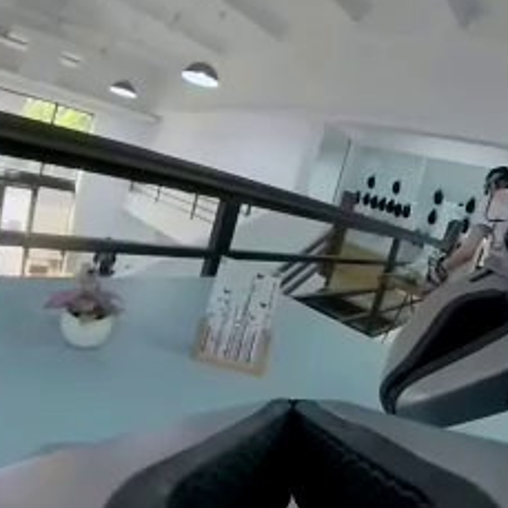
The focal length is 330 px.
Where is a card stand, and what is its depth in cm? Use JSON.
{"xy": [238, 320], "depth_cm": 45.2}
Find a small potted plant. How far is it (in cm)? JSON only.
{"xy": [87, 316], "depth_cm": 34.6}
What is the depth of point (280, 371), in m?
0.47
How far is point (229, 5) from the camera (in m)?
4.14
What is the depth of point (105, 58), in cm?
544.0
